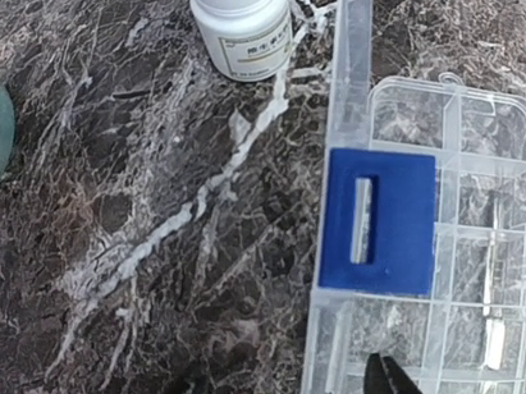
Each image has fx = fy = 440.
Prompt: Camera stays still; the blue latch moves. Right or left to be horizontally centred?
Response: left

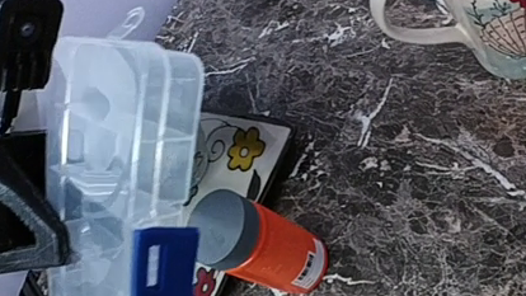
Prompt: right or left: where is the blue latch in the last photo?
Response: left

